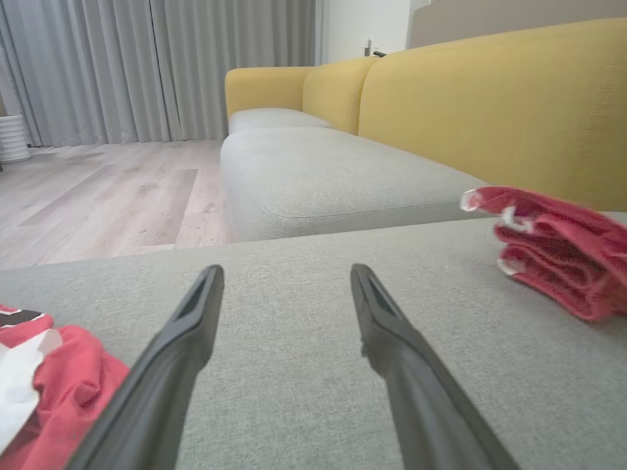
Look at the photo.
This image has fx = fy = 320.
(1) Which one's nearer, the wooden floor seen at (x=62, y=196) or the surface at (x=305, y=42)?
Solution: The wooden floor seen at (x=62, y=196).
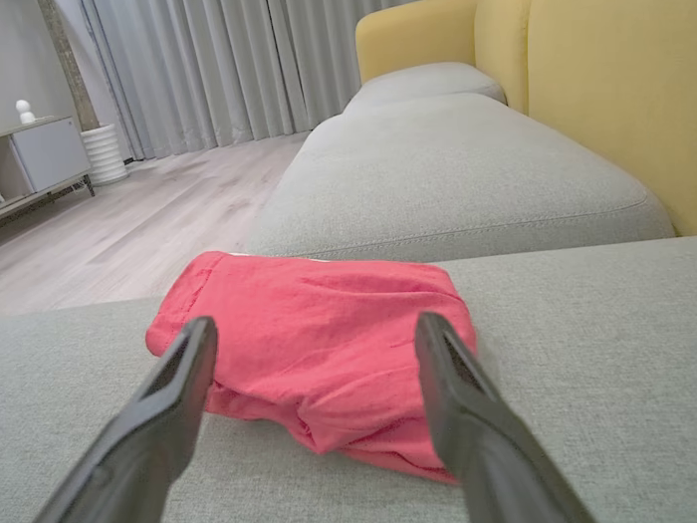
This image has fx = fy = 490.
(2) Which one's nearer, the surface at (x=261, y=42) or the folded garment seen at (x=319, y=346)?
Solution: The folded garment seen at (x=319, y=346).
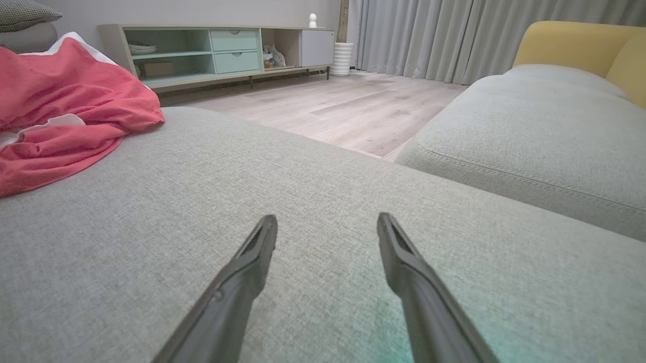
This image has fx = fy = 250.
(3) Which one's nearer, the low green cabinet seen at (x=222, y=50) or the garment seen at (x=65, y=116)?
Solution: The garment.
